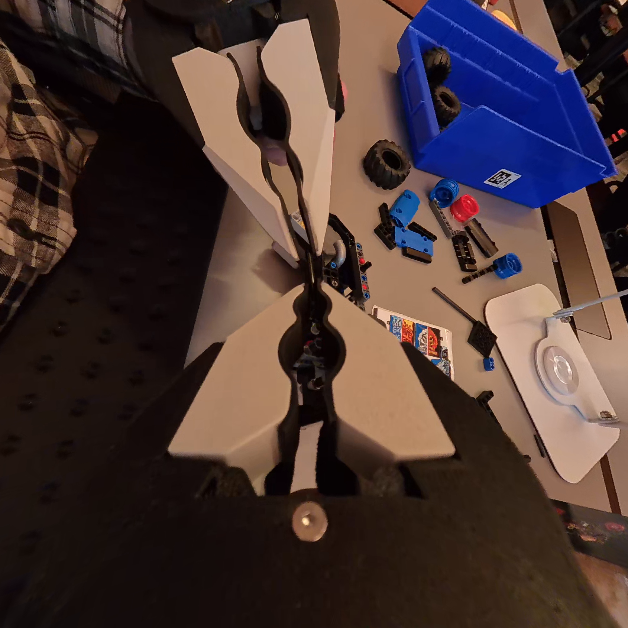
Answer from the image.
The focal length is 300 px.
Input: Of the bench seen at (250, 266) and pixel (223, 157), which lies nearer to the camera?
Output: pixel (223, 157)
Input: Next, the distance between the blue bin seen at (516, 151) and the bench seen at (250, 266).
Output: ~0.368 m
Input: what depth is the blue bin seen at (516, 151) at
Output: ~0.376 m
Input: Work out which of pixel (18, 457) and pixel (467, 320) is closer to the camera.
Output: pixel (18, 457)
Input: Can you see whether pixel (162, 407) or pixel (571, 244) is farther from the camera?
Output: pixel (571, 244)
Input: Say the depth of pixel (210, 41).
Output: ~0.136 m
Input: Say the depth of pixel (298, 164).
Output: ~0.135 m
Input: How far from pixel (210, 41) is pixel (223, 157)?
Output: ~0.054 m
